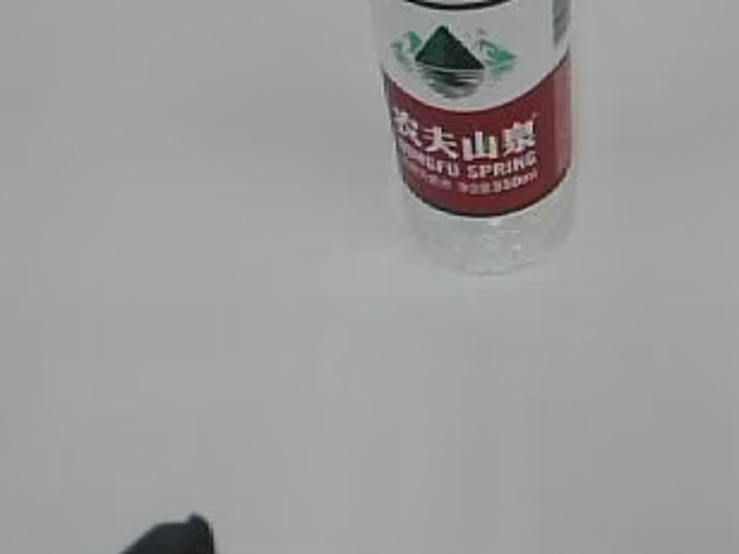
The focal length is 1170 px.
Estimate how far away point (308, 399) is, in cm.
40.1
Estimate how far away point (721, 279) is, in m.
0.423
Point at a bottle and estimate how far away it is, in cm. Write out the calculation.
Pixel: (466, 20)
Opposite edges: (374, 27), (568, 18)
Size in pixels = sqrt((568 - 374)^2 + (27 - 18)^2) = 194 px
Real size ≈ 5.9 cm
Depth = focal length * real size / size in pixels = 1170 * 5.9 / 194 = 35.6 cm
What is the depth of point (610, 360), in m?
0.404
